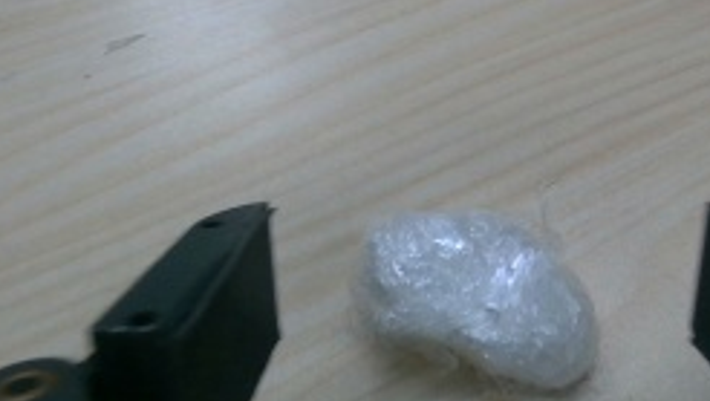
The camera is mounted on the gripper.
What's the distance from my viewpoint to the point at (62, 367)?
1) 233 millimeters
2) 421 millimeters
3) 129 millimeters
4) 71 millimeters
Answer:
4) 71 millimeters
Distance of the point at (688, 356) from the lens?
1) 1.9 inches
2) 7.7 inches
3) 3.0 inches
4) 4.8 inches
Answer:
4) 4.8 inches
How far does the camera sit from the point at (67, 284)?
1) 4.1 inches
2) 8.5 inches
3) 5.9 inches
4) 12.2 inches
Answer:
3) 5.9 inches
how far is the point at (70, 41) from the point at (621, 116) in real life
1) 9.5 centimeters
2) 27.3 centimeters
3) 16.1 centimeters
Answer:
3) 16.1 centimeters
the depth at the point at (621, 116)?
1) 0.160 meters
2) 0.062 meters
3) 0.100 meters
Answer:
1) 0.160 meters
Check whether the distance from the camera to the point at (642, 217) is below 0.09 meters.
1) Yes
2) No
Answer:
2) No
